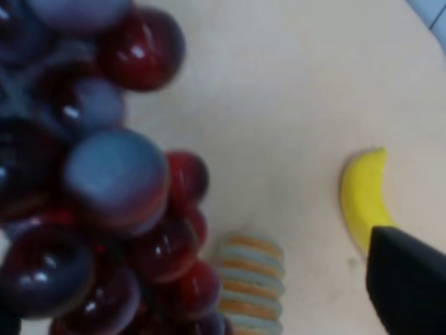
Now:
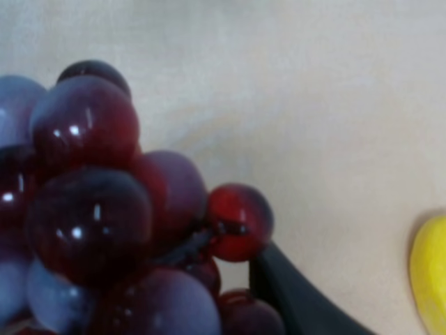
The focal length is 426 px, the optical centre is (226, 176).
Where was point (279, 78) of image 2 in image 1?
[216, 60]
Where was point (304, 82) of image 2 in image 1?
[238, 61]
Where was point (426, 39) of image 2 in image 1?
[341, 10]
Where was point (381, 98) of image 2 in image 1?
[306, 66]
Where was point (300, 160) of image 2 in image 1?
[241, 126]
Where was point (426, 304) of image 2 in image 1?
[355, 227]
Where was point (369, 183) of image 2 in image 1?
[302, 138]
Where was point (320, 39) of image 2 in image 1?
[249, 22]
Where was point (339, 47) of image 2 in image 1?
[266, 27]
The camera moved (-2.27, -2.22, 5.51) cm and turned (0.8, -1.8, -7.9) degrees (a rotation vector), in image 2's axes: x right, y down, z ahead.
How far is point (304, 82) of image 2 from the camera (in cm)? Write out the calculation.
Same point in image 1: (238, 61)
Lens distortion: small
With the camera's turn undone = (238, 61) rotated by (-0.8, 1.8, 7.9) degrees = (267, 71)
Shift in x = 267 - 304 = -37 px
Pixels from centre = 267 - 226 = 41 px
Depth = (focal length · move right - pixels from centre · move ahead) / shift = (426 · (-2.27) - 41 · 5.51) / (-37) = (-967.02 - 225.91) / (-37) = -1192.93 / (-37) = 32.2 cm
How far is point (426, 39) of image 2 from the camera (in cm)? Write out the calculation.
Same point in image 1: (341, 10)
Lens distortion: small
With the camera's turn undone = (341, 10) rotated by (-0.8, 1.8, 7.9) degrees = (376, 34)
Shift in x = 376 - 426 = -50 px
Pixels from centre = 376 - 226 = 150 px
Depth = (focal length · move right - pixels from centre · move ahead) / shift = (426 · (-2.27) - 150 · 5.51) / (-50) = (-967.02 - 826.5) / (-50) = -1793.52 / (-50) = 35.9 cm
